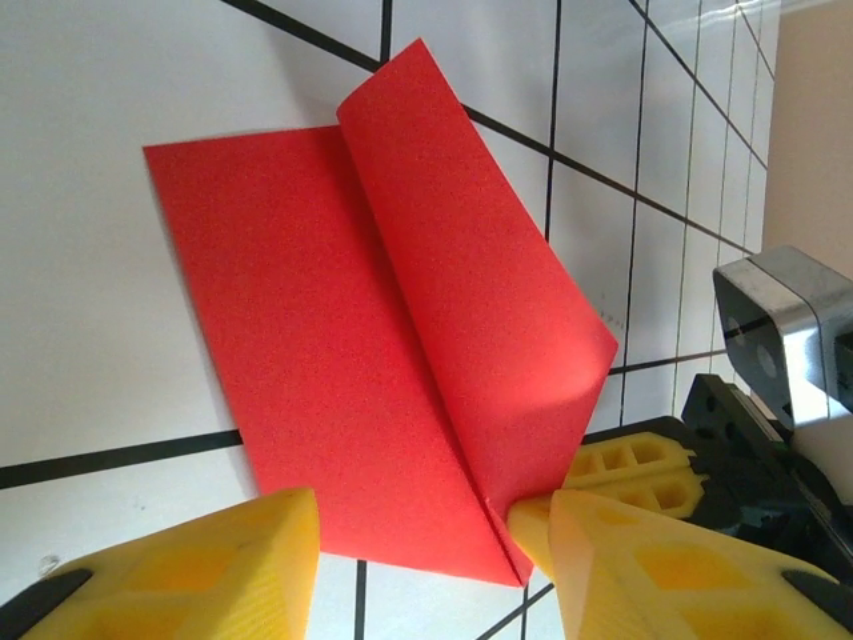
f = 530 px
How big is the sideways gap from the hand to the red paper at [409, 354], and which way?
Left: 0.6 centimetres
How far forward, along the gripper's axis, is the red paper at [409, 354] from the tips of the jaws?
Around 7.1 centimetres
